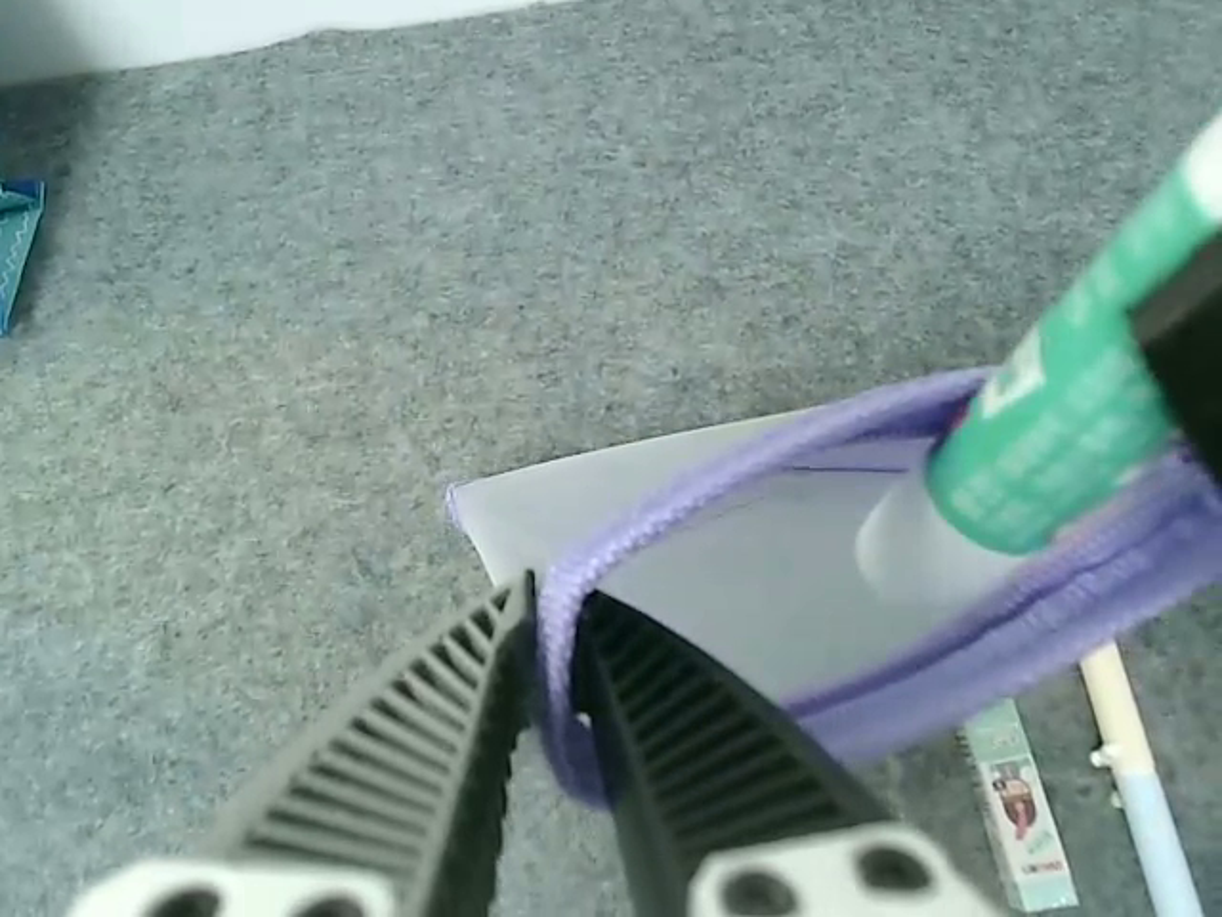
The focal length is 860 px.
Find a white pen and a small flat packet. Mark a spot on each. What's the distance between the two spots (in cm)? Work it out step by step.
White pen: pixel (1137, 784), depth ≈ 26.4 cm
Small flat packet: pixel (1012, 831), depth ≈ 25.8 cm
Gap in the image plane ≈ 4.3 cm
Depth gap = 26.4 - 25.8 = 0.6 cm
Total distance = sqrt(gap in the image plane^2 + depth gap^2) = sqrt(4.3^2 + 0.6^2) = 4.3 cm
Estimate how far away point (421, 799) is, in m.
0.08
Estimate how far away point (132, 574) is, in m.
0.32
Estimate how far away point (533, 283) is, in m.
0.36
